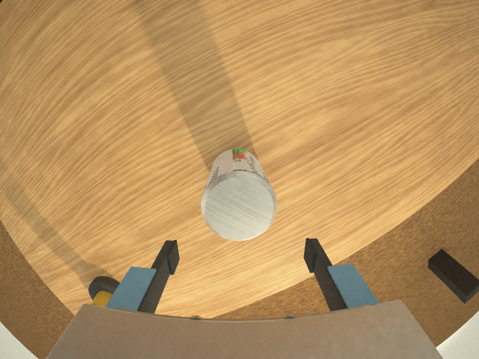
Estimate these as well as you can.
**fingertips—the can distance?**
0.052 m

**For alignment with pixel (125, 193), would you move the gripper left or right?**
left

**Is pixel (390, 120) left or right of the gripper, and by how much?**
right by 0.229 m

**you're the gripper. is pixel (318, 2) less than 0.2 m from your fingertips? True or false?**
false

